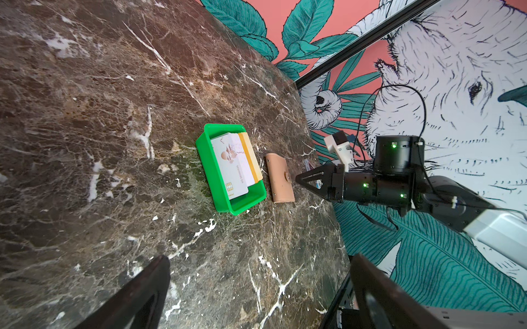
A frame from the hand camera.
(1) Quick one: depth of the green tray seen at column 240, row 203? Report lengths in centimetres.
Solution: Approximately 29.8 centimeters.
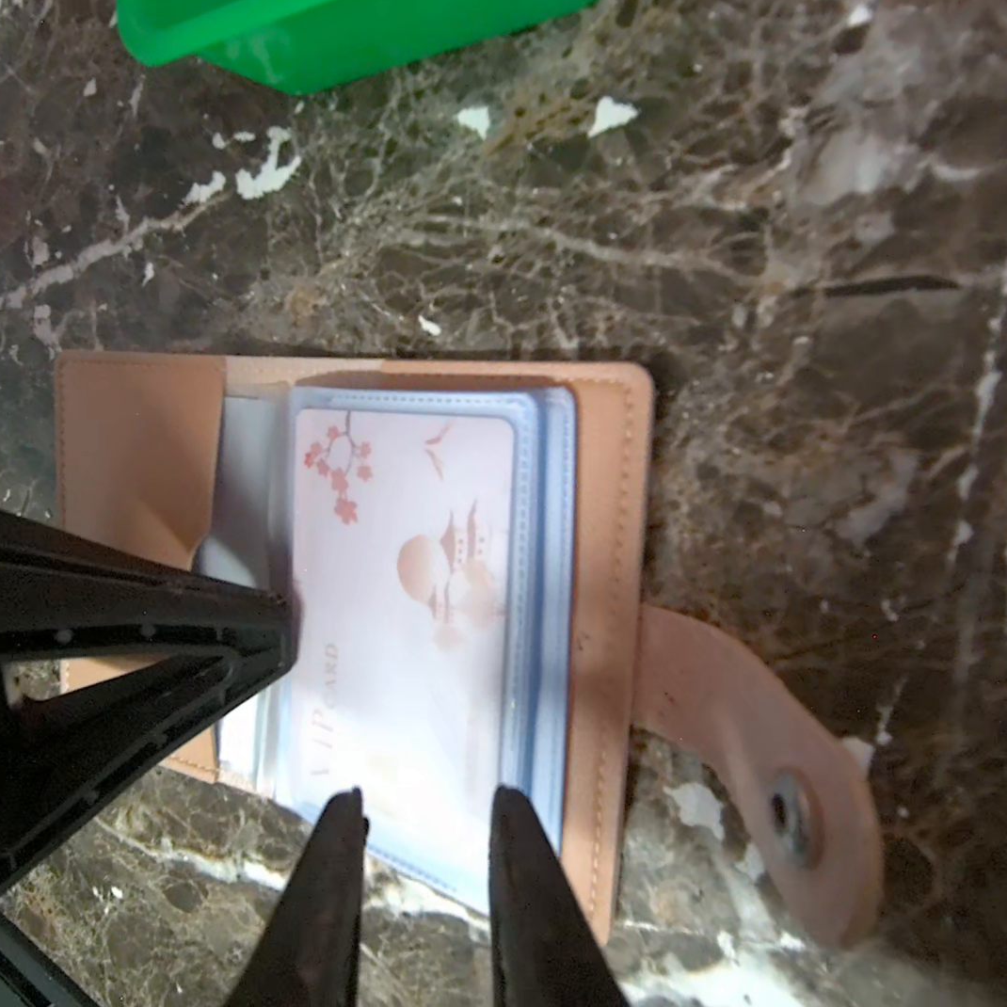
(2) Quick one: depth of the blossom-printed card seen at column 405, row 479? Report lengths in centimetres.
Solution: Approximately 13.1 centimeters.
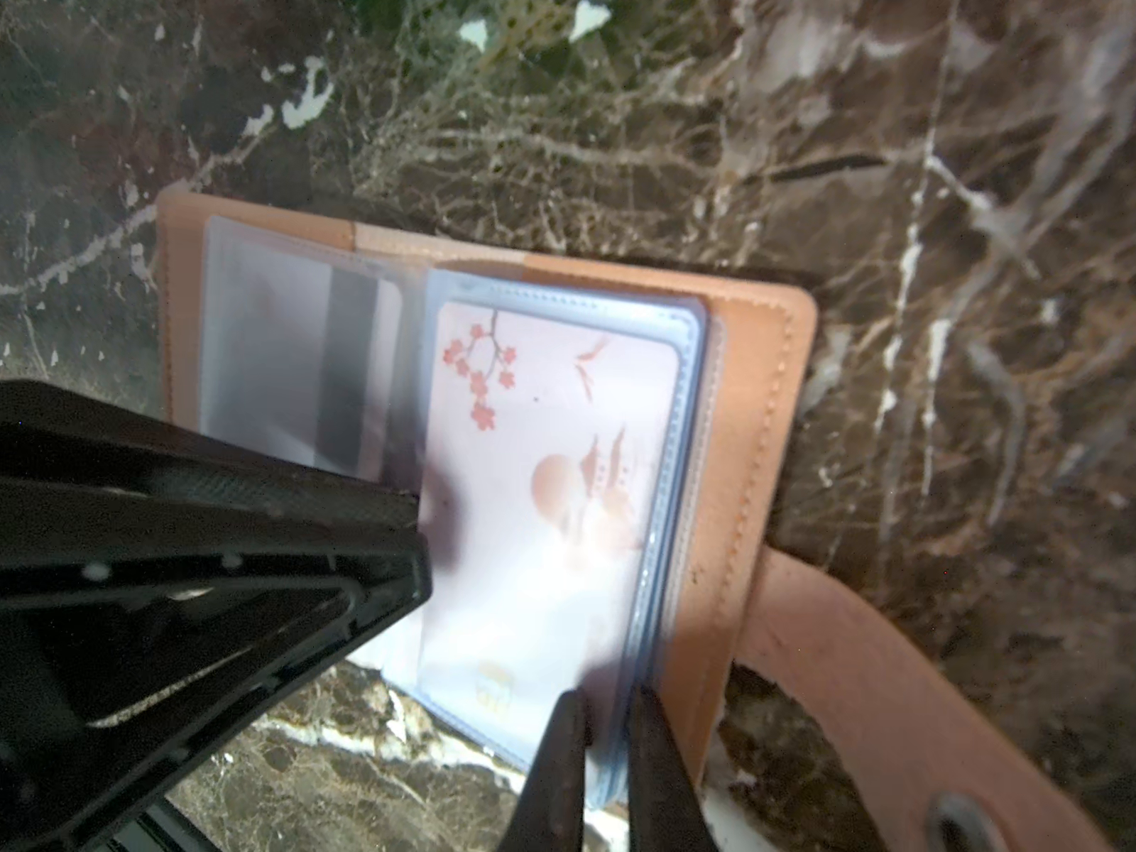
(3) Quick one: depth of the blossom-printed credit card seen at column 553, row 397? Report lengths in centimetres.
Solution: Approximately 9.2 centimeters.
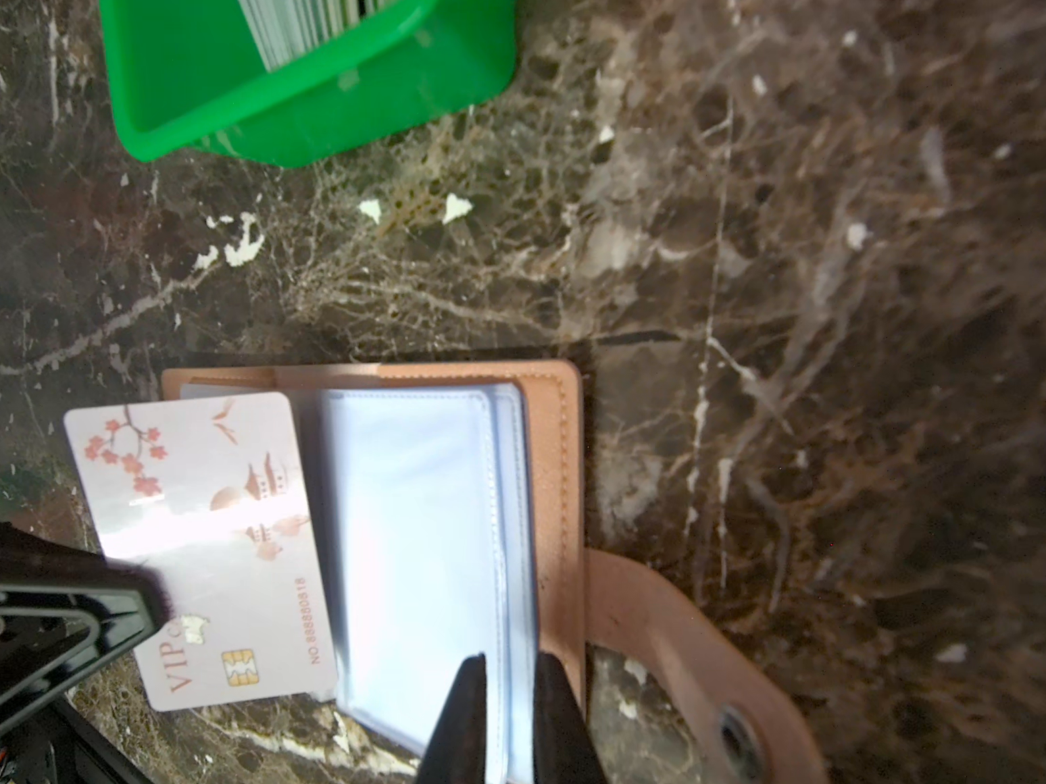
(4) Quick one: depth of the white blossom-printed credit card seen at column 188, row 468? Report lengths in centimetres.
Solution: Approximately 11.9 centimeters.
